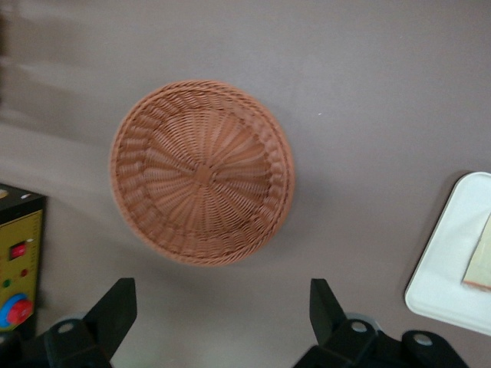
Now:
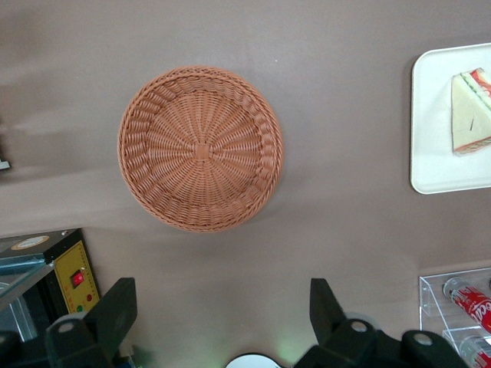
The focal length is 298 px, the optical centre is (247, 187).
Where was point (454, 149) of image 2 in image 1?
[464, 281]
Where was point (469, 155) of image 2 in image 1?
[477, 292]
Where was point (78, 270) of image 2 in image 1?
[23, 241]
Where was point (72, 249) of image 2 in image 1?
[26, 217]
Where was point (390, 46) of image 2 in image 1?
[444, 149]
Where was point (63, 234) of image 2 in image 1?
[23, 197]
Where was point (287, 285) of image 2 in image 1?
[234, 341]
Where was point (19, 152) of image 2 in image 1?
[13, 93]
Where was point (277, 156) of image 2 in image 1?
[279, 214]
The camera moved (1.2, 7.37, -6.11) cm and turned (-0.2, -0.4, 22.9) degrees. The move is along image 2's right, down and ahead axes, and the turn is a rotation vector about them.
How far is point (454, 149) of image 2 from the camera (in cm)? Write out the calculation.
Same point in image 1: (464, 281)
Lens distortion: small
With the camera's turn undone = (464, 281) rotated by (0.2, 0.4, -22.9) degrees = (486, 188)
Shift in y = 188 − 149 = 39 px
Pixels from centre = 188 − 187 = 1 px
Depth = (focal length × move down − pixels from centre × move ahead) / shift = (298 × 7.37 − 1 × (-6.11)) / 39 = (2196.26 − (-6.11)) / 39 = 2202.37 / 39 = 56.5 cm
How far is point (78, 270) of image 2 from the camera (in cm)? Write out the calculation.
Same point in image 1: (23, 241)
Lens distortion: small
With the camera's turn undone = (23, 241) rotated by (0.2, 0.4, -22.9) degrees = (65, 322)
Shift in y = 322 − 270 = 52 px
Pixels from centre = 322 − 187 = 135 px
Depth = (focal length × move down − pixels from centre × move ahead) / shift = (298 × 7.37 − 135 × (-6.11)) / 52 = (2196.26 − (-824.85)) / 52 = 3021.11 / 52 = 58.1 cm
